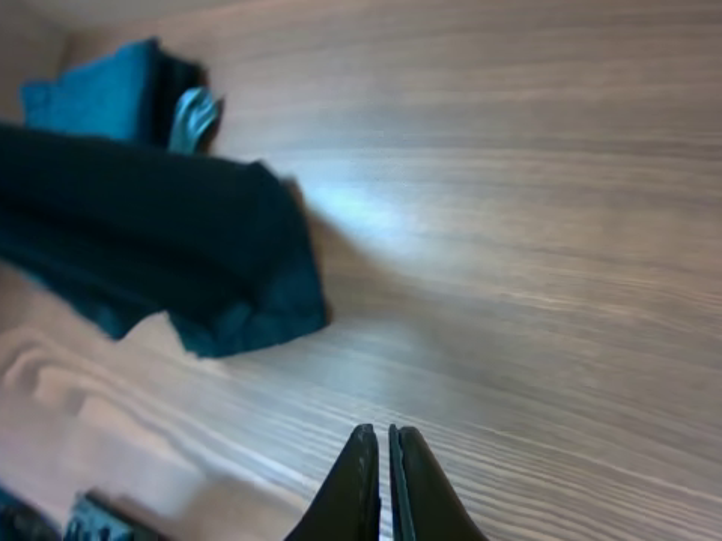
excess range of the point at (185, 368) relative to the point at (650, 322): 25.5 cm
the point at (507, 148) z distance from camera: 48.4 cm
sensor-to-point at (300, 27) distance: 66.6 cm
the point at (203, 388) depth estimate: 62.6 cm
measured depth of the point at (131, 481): 65.7 cm
